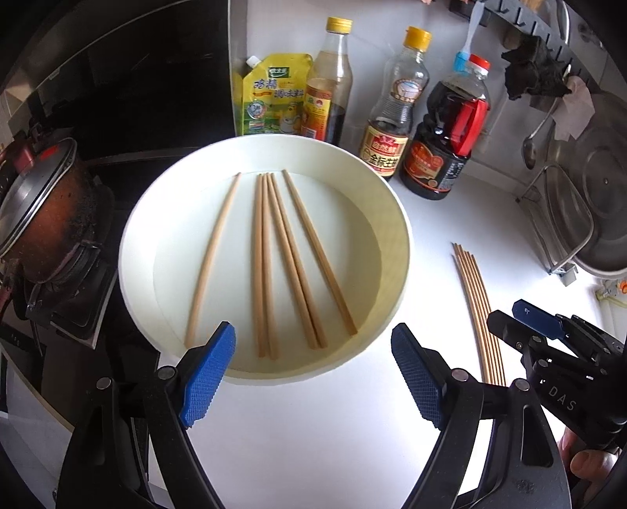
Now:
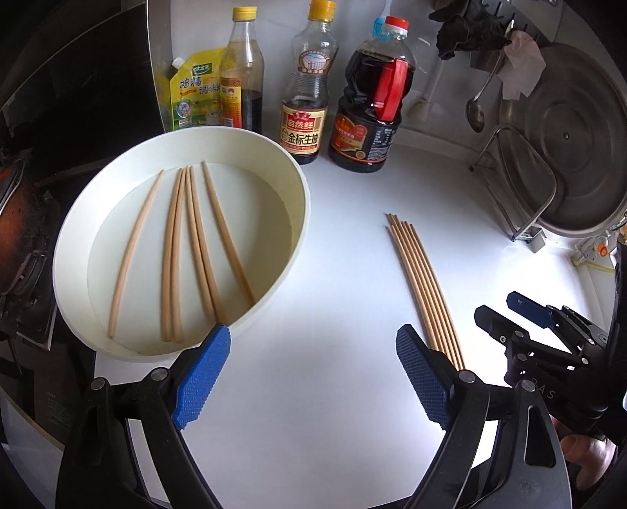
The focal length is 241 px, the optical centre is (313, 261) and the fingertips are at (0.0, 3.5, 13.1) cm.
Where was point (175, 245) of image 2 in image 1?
[266, 254]
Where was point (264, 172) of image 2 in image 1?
[351, 191]
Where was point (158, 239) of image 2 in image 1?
[243, 245]
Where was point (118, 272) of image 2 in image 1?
[197, 276]
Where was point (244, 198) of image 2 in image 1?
[332, 215]
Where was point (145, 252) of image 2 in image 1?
[228, 258]
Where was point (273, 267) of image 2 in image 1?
[368, 291]
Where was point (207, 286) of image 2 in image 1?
[305, 303]
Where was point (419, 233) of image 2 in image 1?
[478, 264]
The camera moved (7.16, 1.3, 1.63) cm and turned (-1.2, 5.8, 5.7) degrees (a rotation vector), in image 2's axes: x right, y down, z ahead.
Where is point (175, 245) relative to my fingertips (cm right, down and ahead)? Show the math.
In image 1: (266, 254)
Lens distortion: too large to triangulate
Estimated depth ~ 22.4 cm
Right of the camera ~ -14.6 cm
Down from the camera ~ -1.7 cm
From the fingertips = (right, down, depth) - fingertips = (-14.6, -1.7, 22.4) - (0.0, 3.5, 13.1) = (-14.6, -5.2, 9.3) cm
Is that point where the fingertips would close? no
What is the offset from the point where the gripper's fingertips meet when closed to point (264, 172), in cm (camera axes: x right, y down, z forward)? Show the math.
In image 1: (351, 191)
Lens distortion: too large to triangulate
Estimated depth ~ 28.8 cm
Right of the camera ~ -6.2 cm
Down from the camera ~ -11.3 cm
From the fingertips = (right, down, depth) - fingertips = (-6.2, -11.3, 28.8) - (0.0, 3.5, 13.1) = (-6.2, -14.8, 15.7) cm
Is that point where the fingertips would close? no
